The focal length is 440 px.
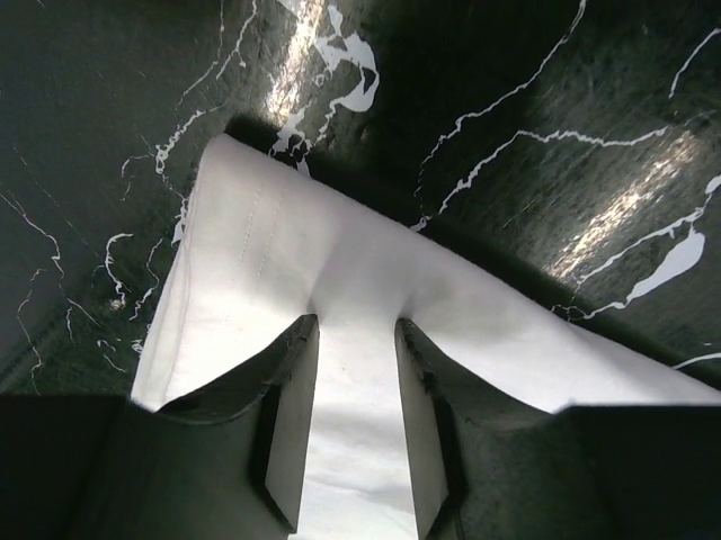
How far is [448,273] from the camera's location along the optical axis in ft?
0.415

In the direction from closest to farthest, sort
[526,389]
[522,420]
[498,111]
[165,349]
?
[522,420] < [498,111] < [526,389] < [165,349]

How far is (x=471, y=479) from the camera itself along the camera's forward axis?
0.188 feet

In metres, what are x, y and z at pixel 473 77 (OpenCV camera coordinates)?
(0.025, -0.045, 0.099)

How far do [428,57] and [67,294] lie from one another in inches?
6.57

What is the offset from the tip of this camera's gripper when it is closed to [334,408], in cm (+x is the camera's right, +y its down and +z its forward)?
(-1.0, 3.8, 3.8)

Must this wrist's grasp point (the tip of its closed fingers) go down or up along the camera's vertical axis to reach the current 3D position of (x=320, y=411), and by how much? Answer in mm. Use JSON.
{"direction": "down", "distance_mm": 40}

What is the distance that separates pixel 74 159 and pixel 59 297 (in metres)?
0.075

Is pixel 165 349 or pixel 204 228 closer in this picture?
pixel 204 228

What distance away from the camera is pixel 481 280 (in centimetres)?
12.7

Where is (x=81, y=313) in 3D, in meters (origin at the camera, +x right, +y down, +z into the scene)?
(-0.119, 0.017, 0.184)

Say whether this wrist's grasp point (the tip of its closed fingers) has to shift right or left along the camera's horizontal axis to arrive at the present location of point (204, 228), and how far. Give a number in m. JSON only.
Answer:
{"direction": "left", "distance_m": 0.043}

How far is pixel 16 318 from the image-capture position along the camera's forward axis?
19.5 centimetres

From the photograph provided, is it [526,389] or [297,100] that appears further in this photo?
[526,389]

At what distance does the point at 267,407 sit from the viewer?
0.080 metres

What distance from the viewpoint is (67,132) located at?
0.127m

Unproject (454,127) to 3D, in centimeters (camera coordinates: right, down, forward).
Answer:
(2.3, -3.6, 10.7)

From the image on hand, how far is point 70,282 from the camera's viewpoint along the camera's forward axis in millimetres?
172

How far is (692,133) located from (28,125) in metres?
0.176

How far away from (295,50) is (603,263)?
101mm

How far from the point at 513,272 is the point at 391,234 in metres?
0.040

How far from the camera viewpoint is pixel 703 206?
0.357 feet

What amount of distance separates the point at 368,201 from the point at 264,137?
33mm

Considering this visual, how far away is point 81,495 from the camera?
1.31 inches

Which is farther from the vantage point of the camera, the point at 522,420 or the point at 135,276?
the point at 135,276

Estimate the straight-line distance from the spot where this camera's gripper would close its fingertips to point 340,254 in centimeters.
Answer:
3.3

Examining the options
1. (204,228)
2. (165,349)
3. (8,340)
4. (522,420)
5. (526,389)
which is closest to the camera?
(522,420)
